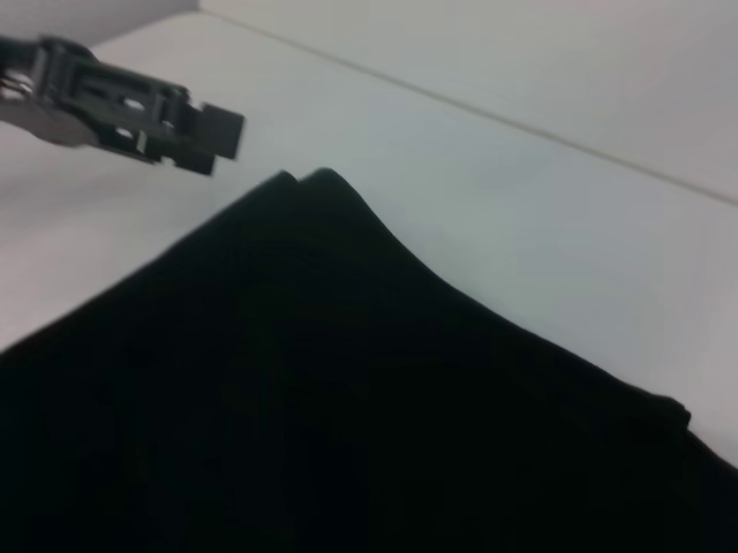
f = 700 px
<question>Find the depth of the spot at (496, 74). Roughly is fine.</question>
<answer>471 mm</answer>
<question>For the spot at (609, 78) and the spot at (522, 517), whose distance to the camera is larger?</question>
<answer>The spot at (609, 78)</answer>
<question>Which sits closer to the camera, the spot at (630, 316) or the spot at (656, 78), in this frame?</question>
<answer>The spot at (630, 316)</answer>
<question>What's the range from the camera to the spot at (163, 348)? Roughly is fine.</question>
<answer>304 mm</answer>
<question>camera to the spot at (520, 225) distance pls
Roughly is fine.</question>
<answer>345 mm</answer>
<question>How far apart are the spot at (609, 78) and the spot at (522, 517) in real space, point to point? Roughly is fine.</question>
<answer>312 mm</answer>
